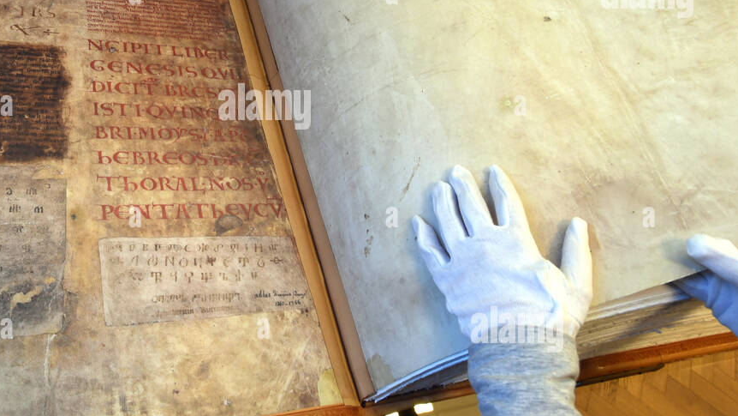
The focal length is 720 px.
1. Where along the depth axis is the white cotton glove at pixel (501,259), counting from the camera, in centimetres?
It's 69.9 cm away.
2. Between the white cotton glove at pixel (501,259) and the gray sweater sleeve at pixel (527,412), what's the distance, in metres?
Approximately 0.139 m.
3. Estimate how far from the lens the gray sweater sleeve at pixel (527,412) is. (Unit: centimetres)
66.1 cm or so.
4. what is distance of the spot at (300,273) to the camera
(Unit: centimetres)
Approximately 84.3 cm.
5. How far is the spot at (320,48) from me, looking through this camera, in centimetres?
94.1 cm.
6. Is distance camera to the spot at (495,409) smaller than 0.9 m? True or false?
true
